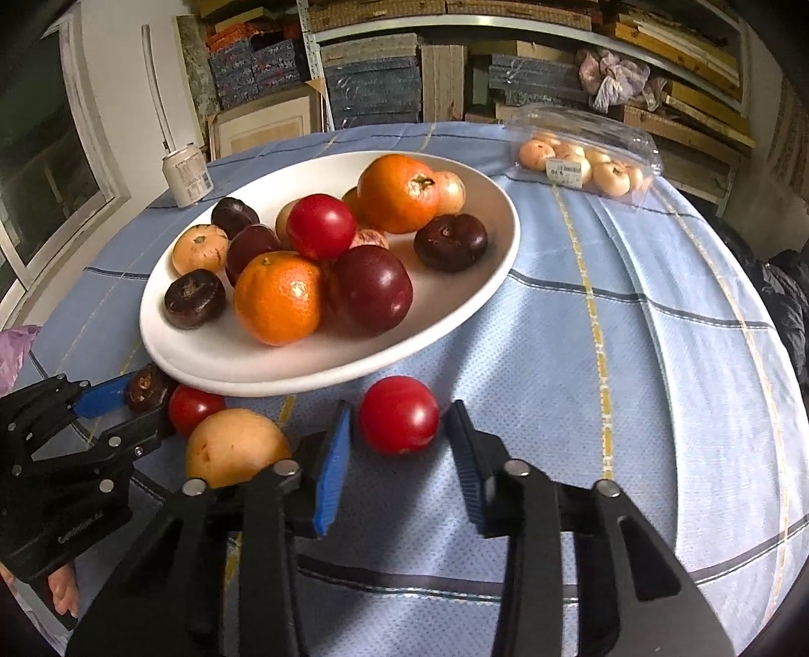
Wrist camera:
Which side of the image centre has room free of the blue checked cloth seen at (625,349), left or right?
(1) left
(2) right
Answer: (1) left
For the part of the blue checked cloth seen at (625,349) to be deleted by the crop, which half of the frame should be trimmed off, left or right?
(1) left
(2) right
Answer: (2) right
